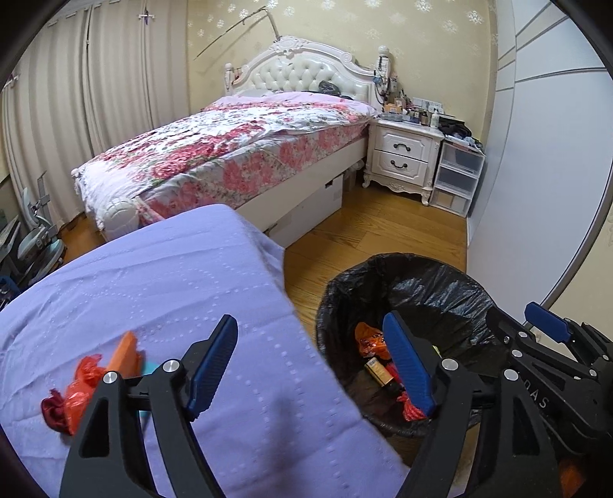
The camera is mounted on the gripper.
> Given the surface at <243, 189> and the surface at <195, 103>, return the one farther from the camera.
The surface at <195, 103>.
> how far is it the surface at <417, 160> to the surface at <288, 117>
Approximately 0.94 meters.
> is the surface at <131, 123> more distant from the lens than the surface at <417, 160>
Yes.
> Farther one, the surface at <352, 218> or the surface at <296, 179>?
The surface at <352, 218>.
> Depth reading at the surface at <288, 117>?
Approximately 0.99 meters.
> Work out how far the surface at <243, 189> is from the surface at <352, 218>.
Approximately 0.84 meters.
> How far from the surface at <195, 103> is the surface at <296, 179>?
Approximately 2.67 meters.
